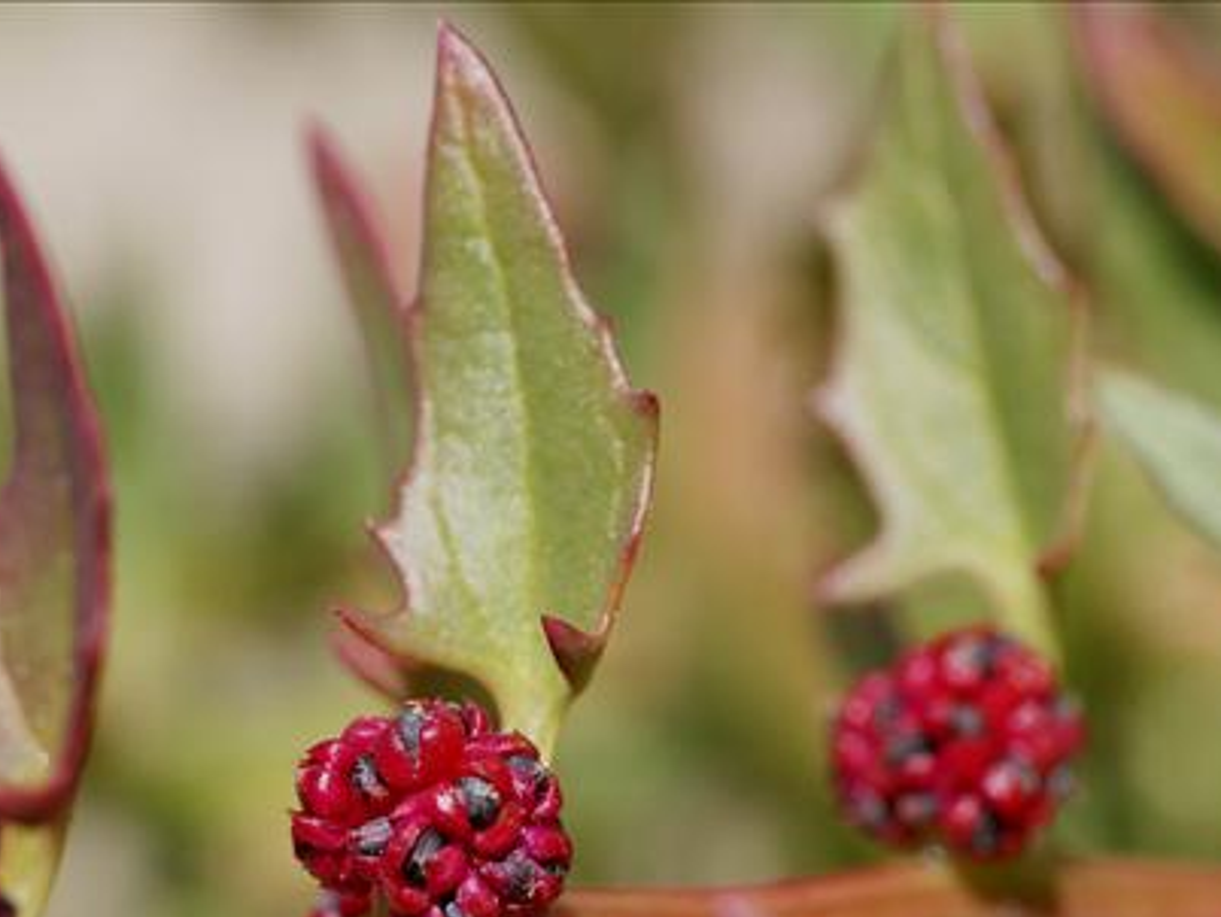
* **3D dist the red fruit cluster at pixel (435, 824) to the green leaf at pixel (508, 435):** 0.7 inches
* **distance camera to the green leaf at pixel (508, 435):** 6.5 inches
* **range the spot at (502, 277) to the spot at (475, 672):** 0.6 inches
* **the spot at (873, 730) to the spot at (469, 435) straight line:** 1.0 inches
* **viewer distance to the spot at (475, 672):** 6.5 inches
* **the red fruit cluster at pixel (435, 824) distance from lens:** 6.1 inches
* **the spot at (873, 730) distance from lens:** 7.2 inches
